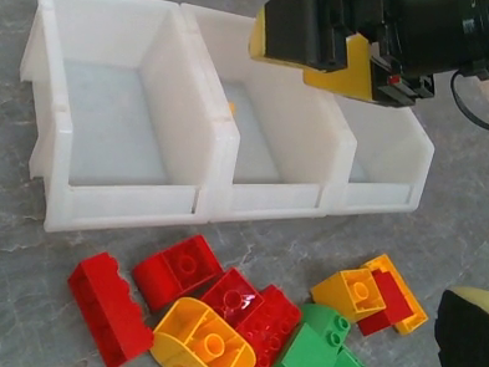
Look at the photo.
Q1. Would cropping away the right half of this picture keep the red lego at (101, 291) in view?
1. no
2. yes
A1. 2

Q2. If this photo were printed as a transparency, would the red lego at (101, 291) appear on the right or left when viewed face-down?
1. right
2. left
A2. 1

